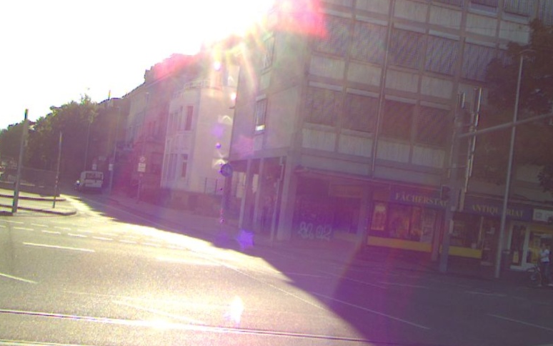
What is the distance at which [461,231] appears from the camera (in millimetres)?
34089

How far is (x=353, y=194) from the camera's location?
109 feet

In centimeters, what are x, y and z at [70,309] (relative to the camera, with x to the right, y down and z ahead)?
(-251, 159, 833)

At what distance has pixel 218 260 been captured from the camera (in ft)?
59.1

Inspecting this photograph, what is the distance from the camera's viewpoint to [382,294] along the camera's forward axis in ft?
50.3

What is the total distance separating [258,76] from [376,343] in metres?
29.9

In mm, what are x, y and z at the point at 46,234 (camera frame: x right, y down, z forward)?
(-5983, 1515, 17777)

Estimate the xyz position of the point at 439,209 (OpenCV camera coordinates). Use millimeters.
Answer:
(6953, 1540, 31028)

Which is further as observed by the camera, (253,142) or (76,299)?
(253,142)

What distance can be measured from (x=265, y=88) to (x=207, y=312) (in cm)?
2765

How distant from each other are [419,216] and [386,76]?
6545 mm

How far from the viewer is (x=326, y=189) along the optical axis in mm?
35966

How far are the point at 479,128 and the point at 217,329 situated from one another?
24.5 m

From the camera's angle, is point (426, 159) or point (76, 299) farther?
point (426, 159)

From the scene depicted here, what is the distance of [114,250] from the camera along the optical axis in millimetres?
16207

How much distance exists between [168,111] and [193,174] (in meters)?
20.1

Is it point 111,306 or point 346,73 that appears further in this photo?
point 346,73

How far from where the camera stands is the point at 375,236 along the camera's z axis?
31.9 meters

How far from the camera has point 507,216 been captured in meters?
32.0

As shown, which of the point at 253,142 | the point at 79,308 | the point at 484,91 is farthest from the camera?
the point at 253,142

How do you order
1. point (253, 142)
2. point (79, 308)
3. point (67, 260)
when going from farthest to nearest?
point (253, 142) > point (67, 260) > point (79, 308)

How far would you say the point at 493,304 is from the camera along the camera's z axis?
1671 centimetres

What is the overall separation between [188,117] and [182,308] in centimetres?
4719
